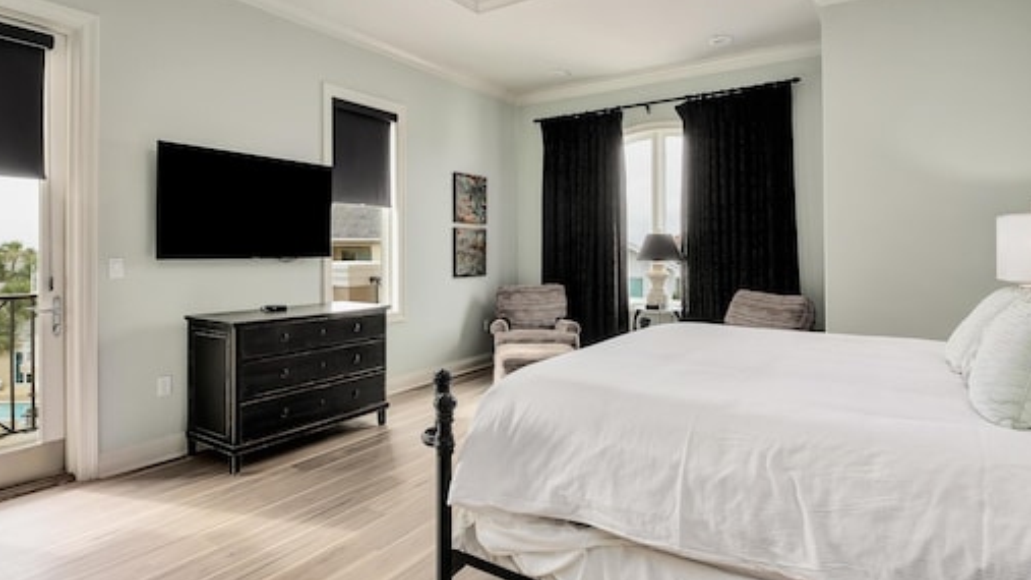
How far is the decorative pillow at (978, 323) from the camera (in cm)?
201.4
